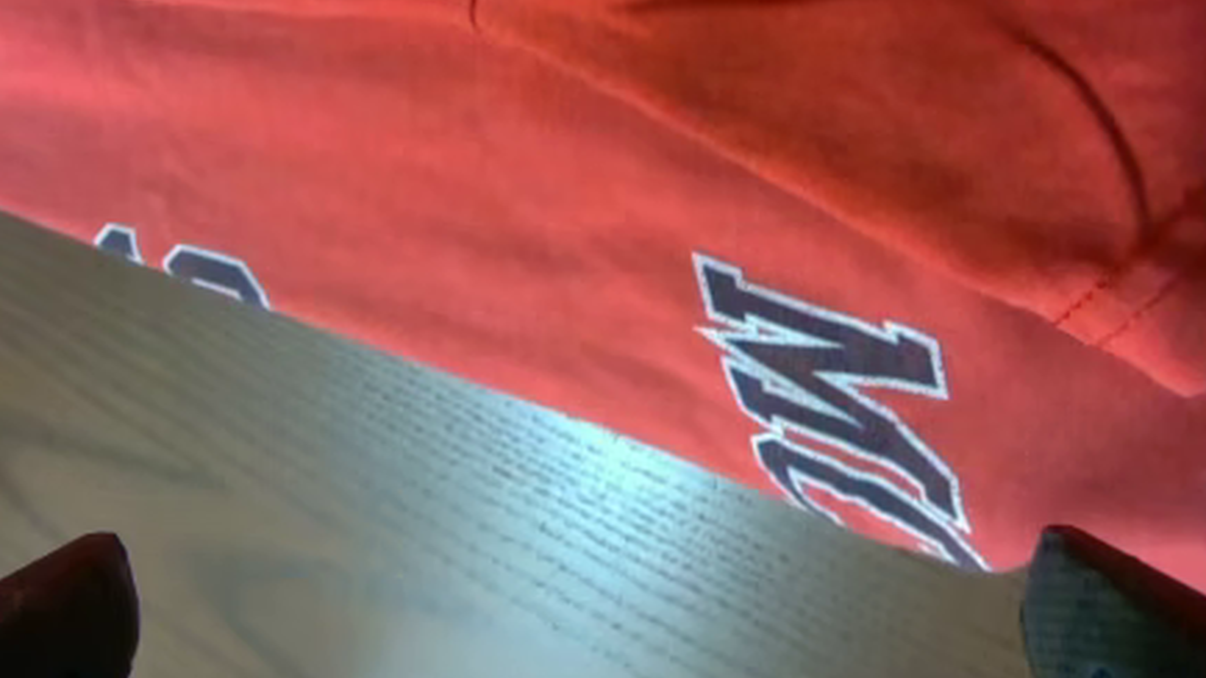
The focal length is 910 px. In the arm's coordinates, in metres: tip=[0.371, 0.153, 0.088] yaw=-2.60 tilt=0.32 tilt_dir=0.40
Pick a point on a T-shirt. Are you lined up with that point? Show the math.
T-shirt: pixel (721, 101)
Where the gripper would land: (709, 308)
Gap right in the picture ≈ 0.000 m
Gap up in the picture ≈ 0.039 m
Picture right, in the arm's axes = (cos(yaw), sin(yaw)) = (cos(-2.60), sin(-2.60)) = (-0.857, -0.516)
Picture up, in the arm's axes = (-sin(yaw), cos(yaw)) = (0.516, -0.857)
Move = gap right · picture right + gap up · picture up = 0.000 · (-0.857, -0.516) + 0.039 · (0.516, -0.857) = (0.020, -0.033) m
Goal = tip + move = (0.371, 0.153) + (0.020, -0.033) = (0.391, 0.120) m
Length of the move = √(0.020² + (-0.033)²) = 0.039 m
Lined up (within 0.02 m)? 0.039 ≥ 0.02, so no
